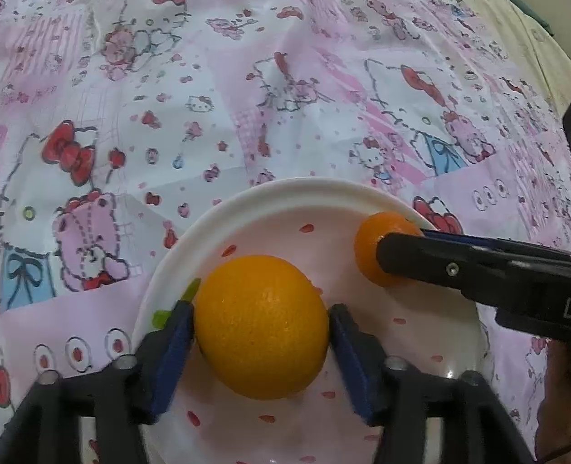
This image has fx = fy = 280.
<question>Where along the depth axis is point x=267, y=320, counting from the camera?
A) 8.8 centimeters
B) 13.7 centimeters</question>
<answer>A</answer>
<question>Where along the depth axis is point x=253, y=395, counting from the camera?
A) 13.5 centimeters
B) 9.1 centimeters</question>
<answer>B</answer>
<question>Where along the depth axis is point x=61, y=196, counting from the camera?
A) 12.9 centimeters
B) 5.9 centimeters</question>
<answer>A</answer>
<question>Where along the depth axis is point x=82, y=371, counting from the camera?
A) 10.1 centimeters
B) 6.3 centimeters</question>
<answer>A</answer>
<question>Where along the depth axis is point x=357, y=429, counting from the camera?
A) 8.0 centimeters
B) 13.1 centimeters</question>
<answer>B</answer>
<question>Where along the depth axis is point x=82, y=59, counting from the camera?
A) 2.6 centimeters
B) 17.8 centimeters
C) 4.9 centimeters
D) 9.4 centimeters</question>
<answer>B</answer>
